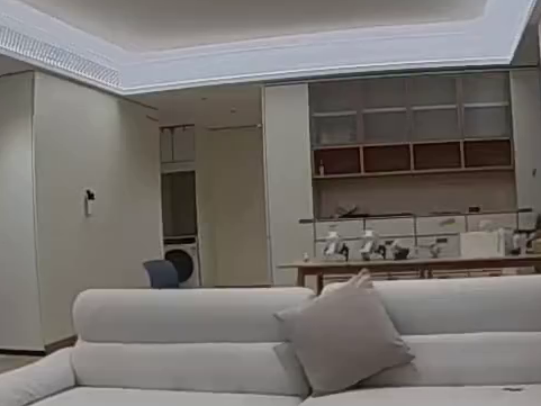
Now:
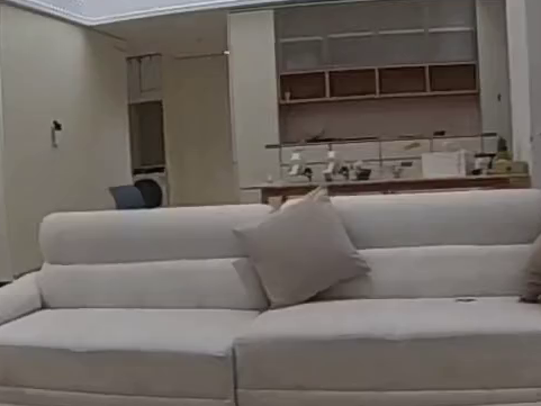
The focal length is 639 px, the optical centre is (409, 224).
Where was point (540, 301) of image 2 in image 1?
out of view
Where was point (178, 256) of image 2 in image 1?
[217, 339]
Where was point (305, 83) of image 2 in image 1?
[339, 158]
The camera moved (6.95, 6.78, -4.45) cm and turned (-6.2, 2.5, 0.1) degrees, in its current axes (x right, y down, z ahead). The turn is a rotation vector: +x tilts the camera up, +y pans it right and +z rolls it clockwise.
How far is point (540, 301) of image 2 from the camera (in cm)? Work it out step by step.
In image 1: out of view, so can't triangulate
Depth: about 234.3 cm
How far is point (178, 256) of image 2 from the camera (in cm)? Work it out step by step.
In image 1: (217, 339)
Lens distortion: too large to triangulate
Depth: about 268.8 cm
